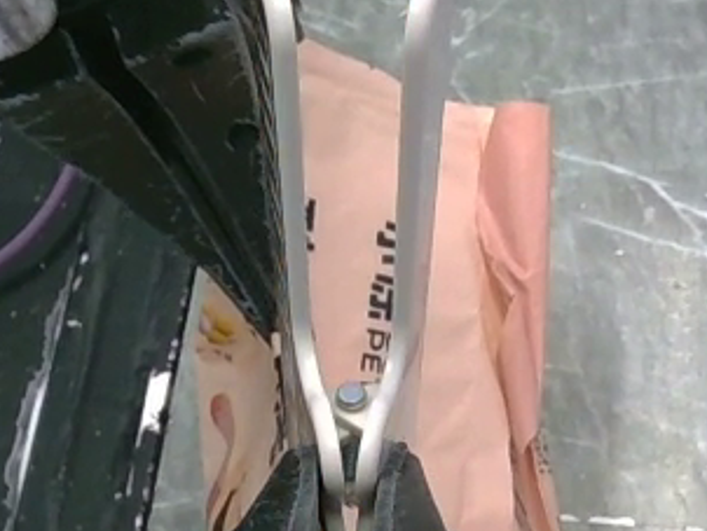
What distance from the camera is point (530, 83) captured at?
1.553 feet

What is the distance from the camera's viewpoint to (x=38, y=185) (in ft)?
1.63

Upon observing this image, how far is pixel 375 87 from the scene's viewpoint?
1.007 feet

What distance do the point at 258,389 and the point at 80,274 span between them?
203mm

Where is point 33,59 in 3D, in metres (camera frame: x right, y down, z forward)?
(-0.059, -0.038, 0.177)

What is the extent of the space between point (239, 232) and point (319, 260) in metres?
0.05

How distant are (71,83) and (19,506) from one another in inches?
11.85

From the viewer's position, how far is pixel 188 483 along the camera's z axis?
41.6 cm

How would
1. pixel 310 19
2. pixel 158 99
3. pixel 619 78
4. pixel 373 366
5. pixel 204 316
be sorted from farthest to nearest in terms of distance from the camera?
1. pixel 310 19
2. pixel 619 78
3. pixel 204 316
4. pixel 373 366
5. pixel 158 99

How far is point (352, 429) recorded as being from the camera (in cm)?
13.8

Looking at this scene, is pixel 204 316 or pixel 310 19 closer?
pixel 204 316

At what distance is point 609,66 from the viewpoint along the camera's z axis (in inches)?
18.46

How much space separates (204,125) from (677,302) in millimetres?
274

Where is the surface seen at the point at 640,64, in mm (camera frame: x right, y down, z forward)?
(143, -100, 466)

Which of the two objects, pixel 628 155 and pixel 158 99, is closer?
pixel 158 99

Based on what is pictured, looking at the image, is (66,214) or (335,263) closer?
(335,263)

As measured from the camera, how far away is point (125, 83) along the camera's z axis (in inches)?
7.70

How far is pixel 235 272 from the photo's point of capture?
24.5 cm

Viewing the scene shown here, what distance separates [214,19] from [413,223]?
0.07 metres

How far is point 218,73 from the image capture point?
0.19 m

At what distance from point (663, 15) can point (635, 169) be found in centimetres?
9.1

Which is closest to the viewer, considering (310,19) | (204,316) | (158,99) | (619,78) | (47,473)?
(158,99)

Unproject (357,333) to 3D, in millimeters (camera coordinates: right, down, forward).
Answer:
(1, 21, 280)
